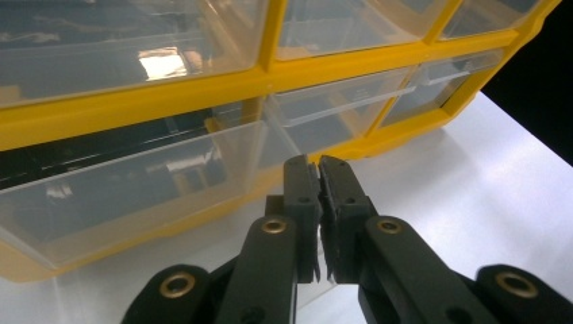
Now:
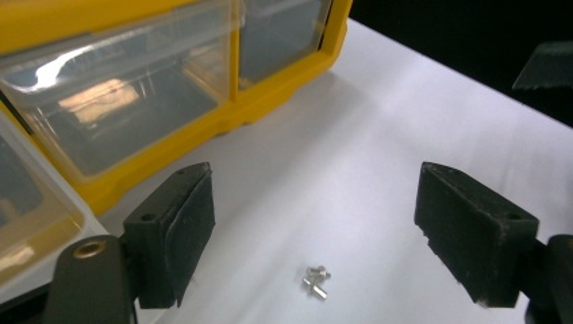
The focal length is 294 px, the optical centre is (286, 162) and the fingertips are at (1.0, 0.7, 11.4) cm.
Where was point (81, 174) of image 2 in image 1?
[257, 167]
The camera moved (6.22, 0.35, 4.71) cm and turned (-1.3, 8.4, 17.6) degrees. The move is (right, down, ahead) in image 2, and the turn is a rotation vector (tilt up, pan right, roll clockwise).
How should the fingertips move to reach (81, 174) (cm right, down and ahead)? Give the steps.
Match in image 1: (257, 167)
Lens distortion: small
Without the rotation = (257, 167) rotated by (1.3, -8.4, -17.6) degrees = (215, 176)
Shift in x = 215 - 81 = 134 px
Pixels from centre = 215 - 286 = -71 px
Depth = (focal length × move right - pixels from centre × move ahead) / shift = (294 × 6.22 - (-71) × 4.71) / 134 = (1828.68 - (-334.41)) / 134 = 2163.09 / 134 = 16.1 cm
Right of the camera = (x - centre x) × depth / focal length = (81 - 286) × 16.1 / 294 = -11.2 cm
Down from the camera = (y - centre y) × depth / focal length = (174 - 162) × 16.1 / 294 = 0.7 cm
From the fingertips = (right, down, depth) - fingertips = (-11.2, 0.7, 16.1) - (1.0, 0.7, 11.4) = (-12.2, 0.0, 4.7) cm
Between the fingers? no
